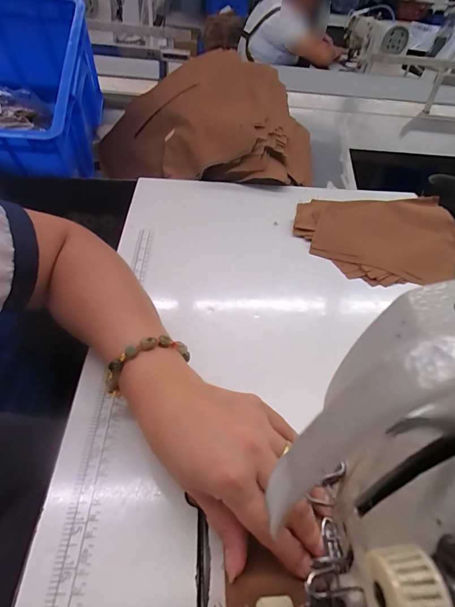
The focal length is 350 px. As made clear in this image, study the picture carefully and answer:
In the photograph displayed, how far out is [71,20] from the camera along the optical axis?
646mm

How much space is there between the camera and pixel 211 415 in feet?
0.788

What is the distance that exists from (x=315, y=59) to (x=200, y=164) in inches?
52.47

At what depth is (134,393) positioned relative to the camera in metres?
0.264

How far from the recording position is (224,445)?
0.725 feet

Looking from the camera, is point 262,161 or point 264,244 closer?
point 264,244

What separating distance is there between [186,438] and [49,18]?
0.836m

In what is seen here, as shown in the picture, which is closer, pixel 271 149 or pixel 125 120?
pixel 271 149

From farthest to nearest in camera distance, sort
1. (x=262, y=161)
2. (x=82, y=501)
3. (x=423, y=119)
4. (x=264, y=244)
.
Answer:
1. (x=423, y=119)
2. (x=262, y=161)
3. (x=264, y=244)
4. (x=82, y=501)

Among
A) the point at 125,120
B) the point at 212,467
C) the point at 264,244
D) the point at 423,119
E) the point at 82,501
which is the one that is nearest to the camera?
the point at 212,467

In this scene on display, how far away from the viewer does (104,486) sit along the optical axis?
0.263 metres

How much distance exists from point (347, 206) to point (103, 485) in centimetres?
52.1

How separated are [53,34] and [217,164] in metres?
0.431

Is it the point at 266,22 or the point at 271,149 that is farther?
the point at 266,22

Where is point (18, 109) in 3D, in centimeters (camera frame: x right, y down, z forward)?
(-38.7, -35.9, 64.5)

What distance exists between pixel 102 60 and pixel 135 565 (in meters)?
0.992

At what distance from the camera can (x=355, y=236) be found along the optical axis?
0.520 m

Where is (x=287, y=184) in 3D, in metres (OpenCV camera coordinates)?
(0.113, -0.221, 0.649)

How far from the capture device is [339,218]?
0.555m

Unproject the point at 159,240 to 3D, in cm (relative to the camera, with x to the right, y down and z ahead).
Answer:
(-13.0, -12.1, 66.9)

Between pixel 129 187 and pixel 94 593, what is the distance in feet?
1.880

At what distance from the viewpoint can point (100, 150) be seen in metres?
0.777

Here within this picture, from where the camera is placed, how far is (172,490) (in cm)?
26.5
